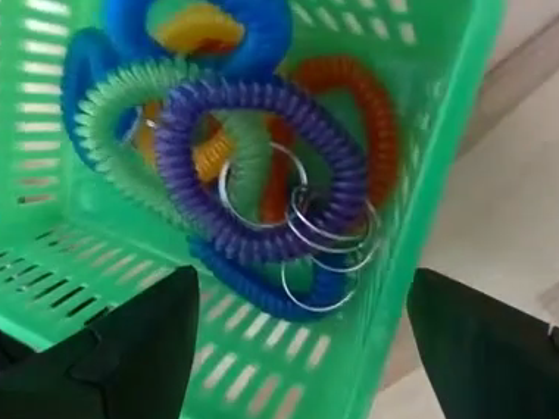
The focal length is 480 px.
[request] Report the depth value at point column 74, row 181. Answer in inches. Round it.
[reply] Somewhere near 7 inches.
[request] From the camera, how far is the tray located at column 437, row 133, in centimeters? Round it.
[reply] Close to 8 centimeters.
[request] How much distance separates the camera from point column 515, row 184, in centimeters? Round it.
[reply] 13 centimeters, roughly.
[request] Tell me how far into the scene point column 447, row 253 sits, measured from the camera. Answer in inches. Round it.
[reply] 5 inches.
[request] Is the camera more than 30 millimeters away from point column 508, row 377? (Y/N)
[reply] Y
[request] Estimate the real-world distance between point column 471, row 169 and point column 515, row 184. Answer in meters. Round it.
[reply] About 0.01 meters, straight-line.
